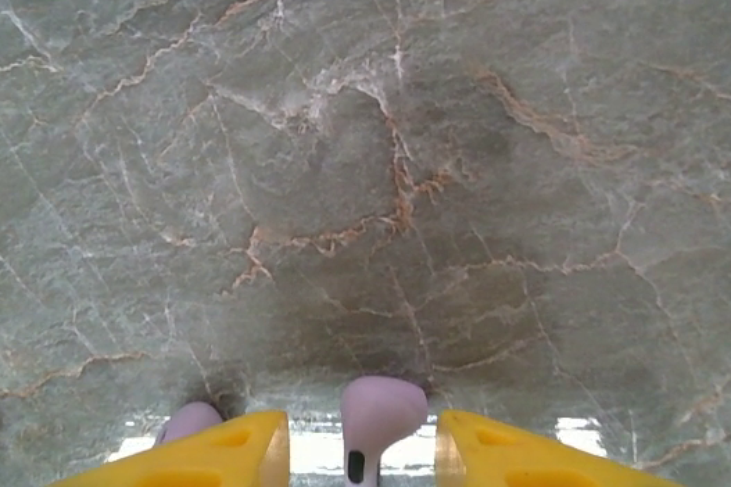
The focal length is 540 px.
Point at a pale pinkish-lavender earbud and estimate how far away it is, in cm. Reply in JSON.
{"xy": [199, 415], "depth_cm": 10.8}
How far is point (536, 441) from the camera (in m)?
0.08
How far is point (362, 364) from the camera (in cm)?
10.8
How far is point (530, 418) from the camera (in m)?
0.11
